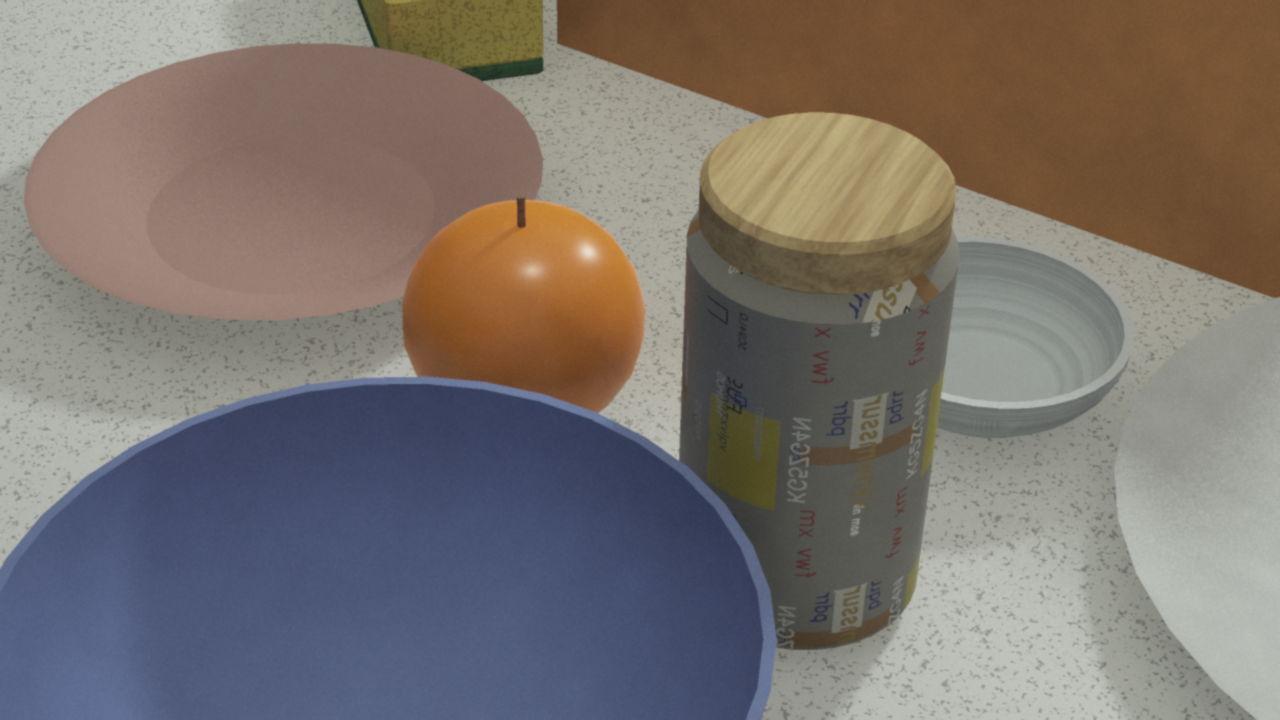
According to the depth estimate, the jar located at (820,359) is 50 centimetres from the camera.
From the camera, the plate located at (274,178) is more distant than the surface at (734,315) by 24 centimetres.
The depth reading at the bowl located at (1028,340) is 67 centimetres.
